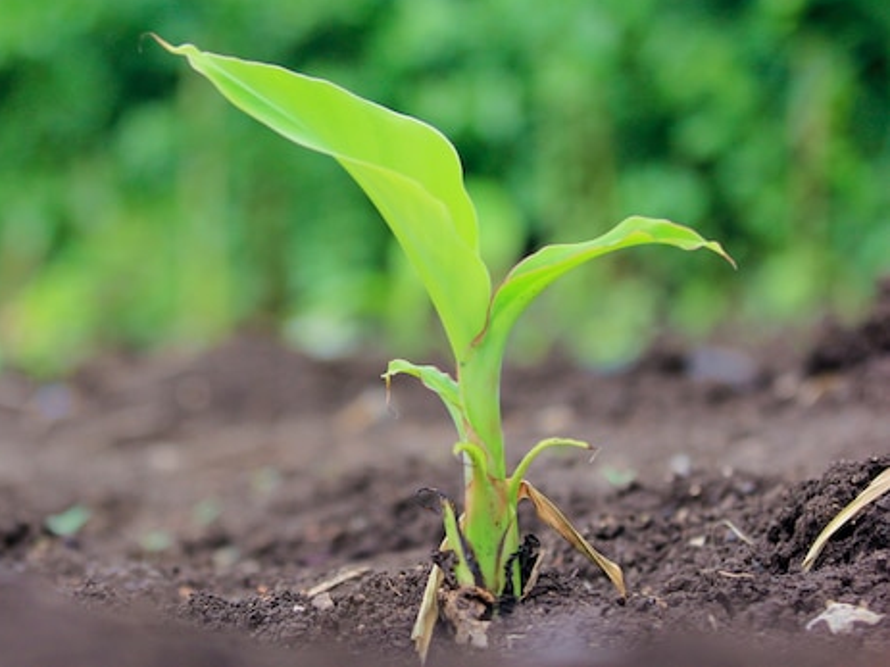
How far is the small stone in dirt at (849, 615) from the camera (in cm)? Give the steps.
Edge pixels: (805, 628), (883, 615)
True size ≈ 3.8 cm
Size in the image = sqrt((883 - 805)^2 + (628 - 615)^2) = 79 px
Focal length ≈ 3010 px
Distance from the camera = focal length * true size / size in the image = 3010 * 3.8 / 79 = 144.8 cm
